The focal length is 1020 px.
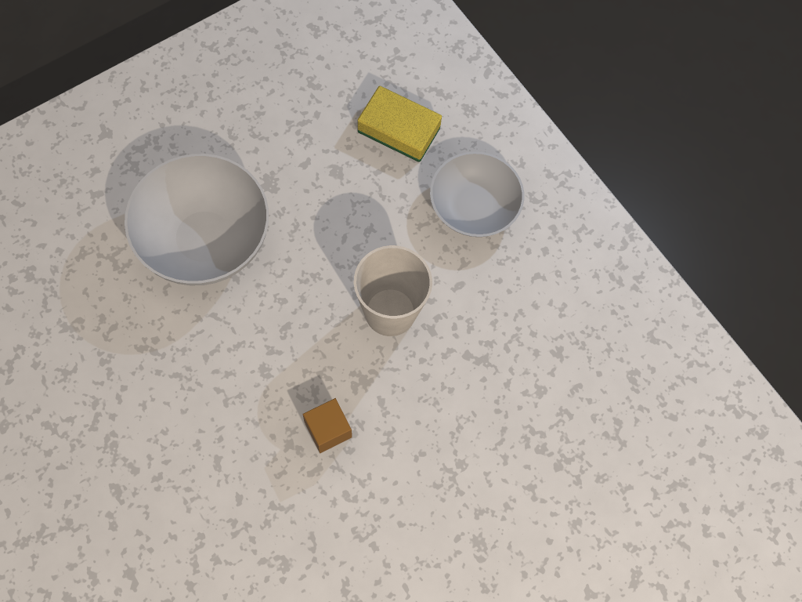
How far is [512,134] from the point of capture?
129.1 cm

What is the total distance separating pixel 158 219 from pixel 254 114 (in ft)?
0.62

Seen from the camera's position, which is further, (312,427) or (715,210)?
(715,210)

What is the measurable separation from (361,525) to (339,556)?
0.134ft

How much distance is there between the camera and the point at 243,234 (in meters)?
1.22

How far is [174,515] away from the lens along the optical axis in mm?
1106

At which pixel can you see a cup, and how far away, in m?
[392, 288], 1.203 m

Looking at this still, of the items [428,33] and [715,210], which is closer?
[428,33]

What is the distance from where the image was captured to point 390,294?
1.20 meters

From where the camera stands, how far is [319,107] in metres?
1.29

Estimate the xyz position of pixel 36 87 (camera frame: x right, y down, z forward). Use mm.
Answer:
(-503, -294, 1403)

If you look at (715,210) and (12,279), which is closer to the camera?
(12,279)

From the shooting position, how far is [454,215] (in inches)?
48.94

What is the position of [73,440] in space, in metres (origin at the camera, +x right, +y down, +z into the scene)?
(-0.364, 0.155, 1.131)

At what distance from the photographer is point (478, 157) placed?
4.097 feet

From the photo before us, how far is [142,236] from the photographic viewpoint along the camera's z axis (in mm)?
1191

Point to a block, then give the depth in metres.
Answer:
(327, 425), 1.108 metres

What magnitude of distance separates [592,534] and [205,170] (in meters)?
0.61

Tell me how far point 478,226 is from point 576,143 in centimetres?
82.7
